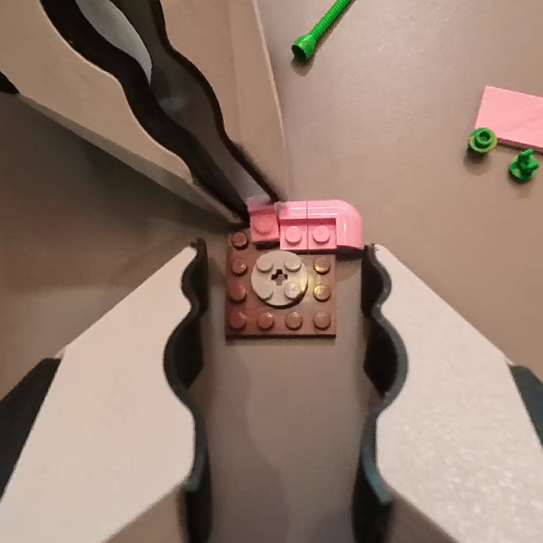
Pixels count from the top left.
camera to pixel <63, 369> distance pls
91 mm

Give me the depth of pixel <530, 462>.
72 mm

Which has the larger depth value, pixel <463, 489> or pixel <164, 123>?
pixel <164, 123>

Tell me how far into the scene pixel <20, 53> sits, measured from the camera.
128 mm

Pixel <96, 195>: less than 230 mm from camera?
yes

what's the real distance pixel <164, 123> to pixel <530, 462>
116 mm

